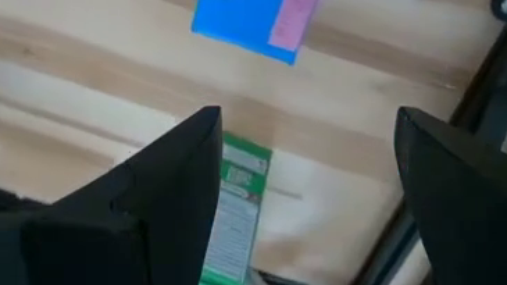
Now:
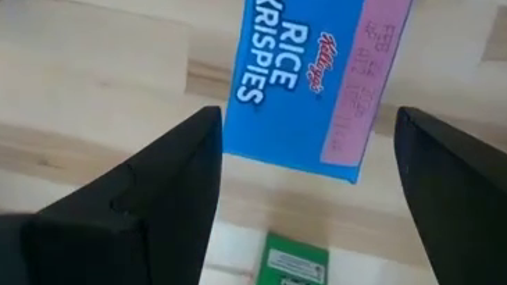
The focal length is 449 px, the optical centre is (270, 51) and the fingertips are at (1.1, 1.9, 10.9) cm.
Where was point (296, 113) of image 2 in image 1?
[253, 3]
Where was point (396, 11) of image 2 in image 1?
out of view
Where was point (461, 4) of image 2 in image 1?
out of view
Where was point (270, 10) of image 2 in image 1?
out of view
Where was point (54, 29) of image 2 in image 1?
out of view
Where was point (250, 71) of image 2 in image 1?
out of view
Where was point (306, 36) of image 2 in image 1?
out of view
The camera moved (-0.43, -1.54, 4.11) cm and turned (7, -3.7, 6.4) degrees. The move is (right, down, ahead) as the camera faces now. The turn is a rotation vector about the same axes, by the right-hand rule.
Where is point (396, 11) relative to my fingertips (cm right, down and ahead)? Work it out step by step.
In image 1: out of view, so can't triangulate
Estimated depth ≈ 11.0 cm
Right of the camera = (x - centre x) · depth / focal length = (396 - 270) · 11.0 / 449 = 3.1 cm
Down from the camera = (y - centre y) · depth / focal length = (11 - 51) · 11.0 / 449 = -1.0 cm
From the fingertips = (right, down, depth) - fingertips = (3.1, -1.0, 11.0) - (1.1, 1.9, 10.9) = (2.0, -2.9, 0.1) cm
If I closed now, would that point be between the fingertips? no
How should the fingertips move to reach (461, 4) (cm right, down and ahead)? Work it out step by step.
In image 1: out of view, so can't triangulate
Estimated depth ≈ 23.2 cm
Right of the camera = (x - centre x) · depth / focal length = (461 - 270) · 23.2 / 449 = 9.9 cm
Down from the camera = (y - centre y) · depth / focal length = (4 - 51) · 23.2 / 449 = -2.4 cm
From the fingertips = (right, down, depth) - fingertips = (9.9, -2.4, 23.2) - (1.1, 1.9, 10.9) = (8.8, -4.3, 12.3) cm
If I closed now, would that point be between the fingertips? no
